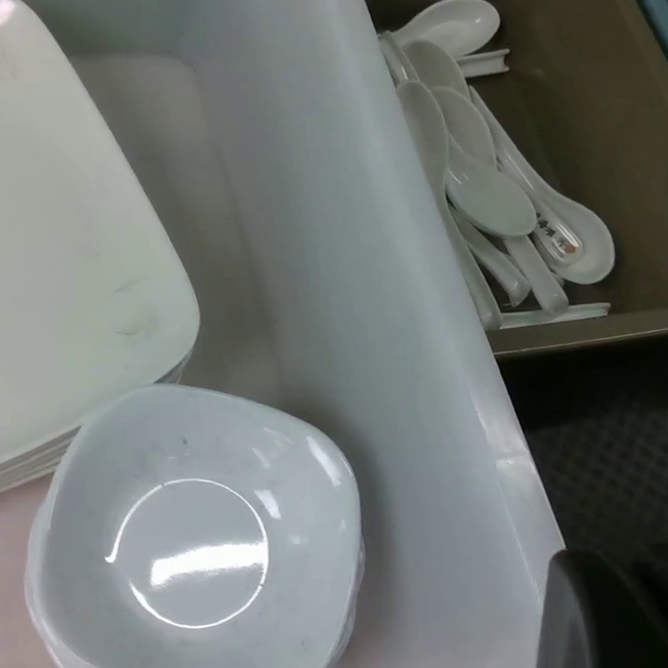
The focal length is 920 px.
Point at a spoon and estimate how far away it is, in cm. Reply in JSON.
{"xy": [457, 34], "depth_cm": 61.5}
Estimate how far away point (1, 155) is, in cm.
46.6
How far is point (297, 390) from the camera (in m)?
0.476
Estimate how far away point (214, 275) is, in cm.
50.9
